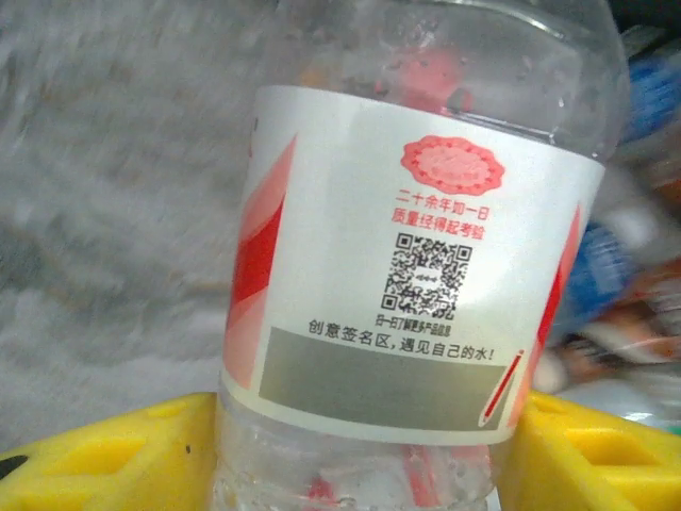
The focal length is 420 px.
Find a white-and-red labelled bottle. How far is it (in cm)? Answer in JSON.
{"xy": [433, 137], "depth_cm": 6.0}
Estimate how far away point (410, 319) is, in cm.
6.3
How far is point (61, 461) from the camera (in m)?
0.06
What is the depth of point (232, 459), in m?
0.07
